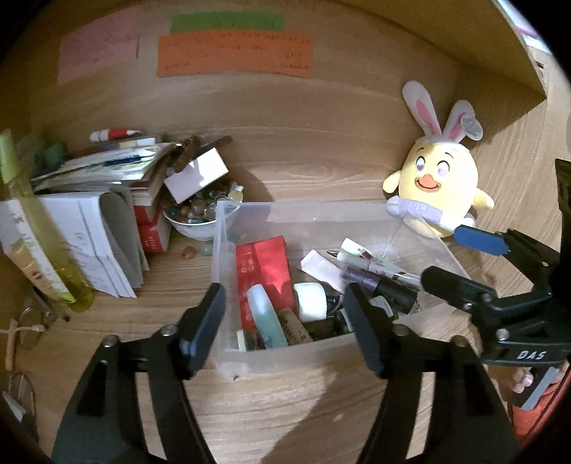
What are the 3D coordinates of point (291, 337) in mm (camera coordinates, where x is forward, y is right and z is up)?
(169, 5, -89)

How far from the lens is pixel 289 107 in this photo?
276mm

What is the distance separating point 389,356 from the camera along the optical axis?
6.3 cm

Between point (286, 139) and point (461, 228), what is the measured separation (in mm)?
259

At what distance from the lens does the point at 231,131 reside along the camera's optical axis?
10.94 inches

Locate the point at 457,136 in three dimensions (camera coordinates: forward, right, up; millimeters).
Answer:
(270, 304, 165)

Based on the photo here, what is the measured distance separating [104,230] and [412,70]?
0.482 m

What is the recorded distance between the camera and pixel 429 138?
295 mm

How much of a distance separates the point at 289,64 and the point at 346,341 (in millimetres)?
317

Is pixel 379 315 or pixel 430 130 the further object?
pixel 430 130

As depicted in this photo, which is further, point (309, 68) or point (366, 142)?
point (366, 142)

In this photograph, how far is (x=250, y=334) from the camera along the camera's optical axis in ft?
0.547

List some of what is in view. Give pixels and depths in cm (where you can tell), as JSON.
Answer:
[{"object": "clear bin", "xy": [282, 351]}, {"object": "wooden desk", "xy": [286, 410], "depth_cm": 14.0}]

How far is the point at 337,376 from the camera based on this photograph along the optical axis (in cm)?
16.8

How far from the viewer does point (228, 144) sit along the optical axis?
288mm

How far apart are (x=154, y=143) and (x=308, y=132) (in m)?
0.218

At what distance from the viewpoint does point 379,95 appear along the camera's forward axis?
286mm

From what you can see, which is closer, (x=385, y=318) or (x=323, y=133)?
(x=385, y=318)
